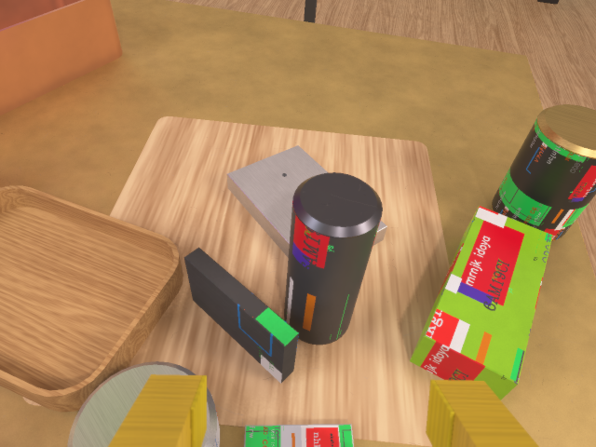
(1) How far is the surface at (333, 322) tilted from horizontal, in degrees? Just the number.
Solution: 90
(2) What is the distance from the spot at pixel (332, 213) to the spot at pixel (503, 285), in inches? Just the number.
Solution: 6.8
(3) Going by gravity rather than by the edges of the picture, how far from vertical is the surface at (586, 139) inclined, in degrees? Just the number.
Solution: 90
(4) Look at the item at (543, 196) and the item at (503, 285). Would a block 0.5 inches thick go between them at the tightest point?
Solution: yes
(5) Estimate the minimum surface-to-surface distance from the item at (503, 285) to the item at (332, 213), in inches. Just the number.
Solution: 2.0
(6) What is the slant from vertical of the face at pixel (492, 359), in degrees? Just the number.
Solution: 90
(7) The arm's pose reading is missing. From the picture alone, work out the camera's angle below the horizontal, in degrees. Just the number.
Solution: 48
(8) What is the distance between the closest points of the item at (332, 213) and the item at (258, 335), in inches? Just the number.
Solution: 0.8
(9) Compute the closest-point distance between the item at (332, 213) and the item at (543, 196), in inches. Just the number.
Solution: 7.4
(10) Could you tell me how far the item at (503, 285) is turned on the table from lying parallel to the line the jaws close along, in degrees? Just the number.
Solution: 60
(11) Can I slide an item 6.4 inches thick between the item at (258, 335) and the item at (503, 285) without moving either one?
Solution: no
